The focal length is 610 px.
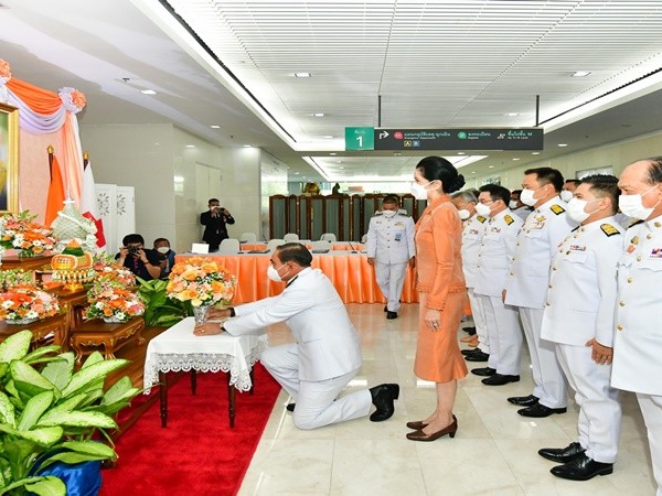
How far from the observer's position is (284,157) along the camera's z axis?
17769mm

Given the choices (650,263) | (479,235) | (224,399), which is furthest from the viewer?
(479,235)

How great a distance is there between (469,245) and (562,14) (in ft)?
7.56

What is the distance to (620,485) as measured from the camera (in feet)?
9.92

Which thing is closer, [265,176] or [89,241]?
[89,241]

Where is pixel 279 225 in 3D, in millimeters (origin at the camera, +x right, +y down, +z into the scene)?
(-1132, -501, 13483)

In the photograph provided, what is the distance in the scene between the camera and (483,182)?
2846cm

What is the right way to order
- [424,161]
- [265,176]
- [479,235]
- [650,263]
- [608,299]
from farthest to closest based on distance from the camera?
[265,176]
[479,235]
[424,161]
[608,299]
[650,263]

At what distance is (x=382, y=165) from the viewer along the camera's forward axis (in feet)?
78.3

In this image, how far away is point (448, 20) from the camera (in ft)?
18.6

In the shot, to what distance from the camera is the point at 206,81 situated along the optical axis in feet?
23.4

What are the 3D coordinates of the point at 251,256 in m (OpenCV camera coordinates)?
(-1.19, 0.12, 9.12)

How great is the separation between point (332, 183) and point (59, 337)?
35011mm

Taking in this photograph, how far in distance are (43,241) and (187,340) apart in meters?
1.73

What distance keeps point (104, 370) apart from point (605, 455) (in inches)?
103

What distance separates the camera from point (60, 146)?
23.6ft

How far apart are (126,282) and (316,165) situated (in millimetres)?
18440

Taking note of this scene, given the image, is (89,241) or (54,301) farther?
(89,241)

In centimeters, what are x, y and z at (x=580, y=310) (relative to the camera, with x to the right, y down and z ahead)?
(133, 33, 317)

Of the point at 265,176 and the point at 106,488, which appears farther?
the point at 265,176

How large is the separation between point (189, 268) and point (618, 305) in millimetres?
2563

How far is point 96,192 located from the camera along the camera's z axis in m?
8.57

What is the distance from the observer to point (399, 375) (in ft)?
16.9
